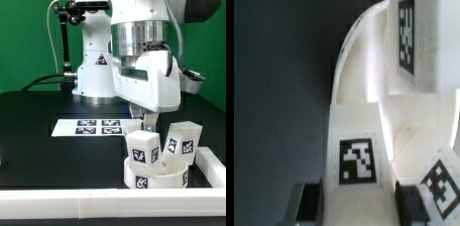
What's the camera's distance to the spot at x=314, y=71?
14.0 cm
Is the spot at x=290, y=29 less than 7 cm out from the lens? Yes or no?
No
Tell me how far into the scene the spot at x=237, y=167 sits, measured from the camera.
14.9 cm
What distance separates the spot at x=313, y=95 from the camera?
14.3 cm
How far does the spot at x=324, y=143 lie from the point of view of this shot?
15.2 cm
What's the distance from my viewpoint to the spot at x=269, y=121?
14.4 cm
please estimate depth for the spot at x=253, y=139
14.5 cm
